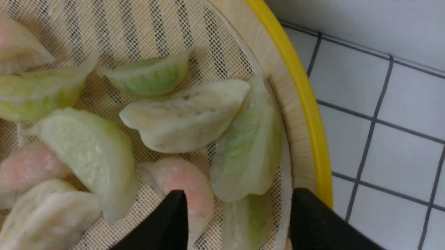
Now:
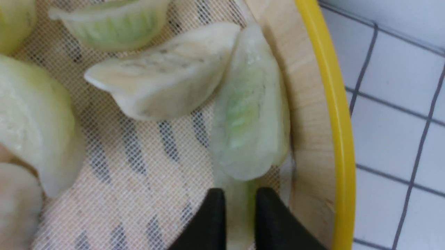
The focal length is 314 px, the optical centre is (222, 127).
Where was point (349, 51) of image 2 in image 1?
[366, 83]
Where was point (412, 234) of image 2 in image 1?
out of view
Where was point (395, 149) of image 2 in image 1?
[415, 173]
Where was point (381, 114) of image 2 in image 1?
[399, 139]
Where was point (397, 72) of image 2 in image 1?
[414, 100]
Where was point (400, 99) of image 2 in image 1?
[418, 125]
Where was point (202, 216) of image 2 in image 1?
on the gripper
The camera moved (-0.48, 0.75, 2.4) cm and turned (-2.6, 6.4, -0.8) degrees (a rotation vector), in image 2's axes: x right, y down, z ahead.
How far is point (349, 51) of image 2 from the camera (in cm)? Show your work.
Same point in image 1: (366, 83)
Lens distortion: small
Without the rotation = (366, 83) rotated by (2.6, -6.4, 0.8) degrees = (327, 72)
Disparity in x = 327 - 349 = -22 px
Pixels from centre = 327 - 222 = 105 px
Depth = (focal length * move right - pixels from centre * move ahead) / disparity = (314 * (-0.48) - 105 * 2.4) / (-22) = (-150.72 - 252) / (-22) = -402.72 / (-22) = 18.3 cm
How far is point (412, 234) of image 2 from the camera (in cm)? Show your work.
Same point in image 1: out of view, so can't triangulate
Depth ~ 18.3 cm
